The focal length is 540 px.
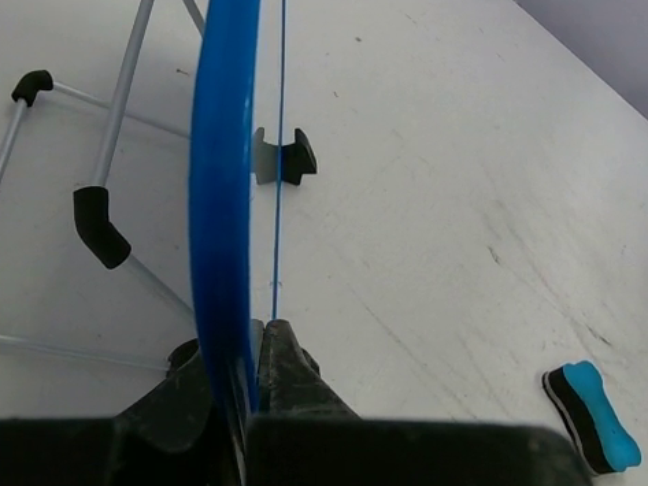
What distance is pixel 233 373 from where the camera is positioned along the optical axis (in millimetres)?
74

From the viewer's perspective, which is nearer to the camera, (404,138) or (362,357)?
(362,357)

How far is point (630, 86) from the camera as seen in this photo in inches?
32.82

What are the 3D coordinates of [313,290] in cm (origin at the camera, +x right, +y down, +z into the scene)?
(-0.7, 2.8, 31.8)

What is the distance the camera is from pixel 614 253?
538 millimetres

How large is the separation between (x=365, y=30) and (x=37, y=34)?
1.003 ft

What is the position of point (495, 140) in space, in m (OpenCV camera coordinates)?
(0.163, -0.098, 0.538)

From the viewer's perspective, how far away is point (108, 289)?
25.1cm

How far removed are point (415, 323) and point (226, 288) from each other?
0.966 feet

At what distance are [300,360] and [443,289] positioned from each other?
285 mm

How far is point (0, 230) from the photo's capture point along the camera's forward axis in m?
0.24

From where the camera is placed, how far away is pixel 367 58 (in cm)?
49.7

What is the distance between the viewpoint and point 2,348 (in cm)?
21.2

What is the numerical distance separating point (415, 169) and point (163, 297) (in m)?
0.25

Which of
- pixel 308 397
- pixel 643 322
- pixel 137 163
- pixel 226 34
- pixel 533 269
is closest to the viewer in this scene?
pixel 226 34

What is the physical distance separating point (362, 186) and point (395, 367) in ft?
0.45

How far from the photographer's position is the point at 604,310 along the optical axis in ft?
1.55

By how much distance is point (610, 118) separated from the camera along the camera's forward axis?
0.73 metres

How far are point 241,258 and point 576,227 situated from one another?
1.708ft

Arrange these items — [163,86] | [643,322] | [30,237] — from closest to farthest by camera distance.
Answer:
1. [30,237]
2. [163,86]
3. [643,322]

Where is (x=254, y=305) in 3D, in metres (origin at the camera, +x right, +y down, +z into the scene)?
(-0.039, 0.035, 0.299)

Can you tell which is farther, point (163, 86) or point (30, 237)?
point (163, 86)

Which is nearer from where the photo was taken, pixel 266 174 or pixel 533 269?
pixel 266 174
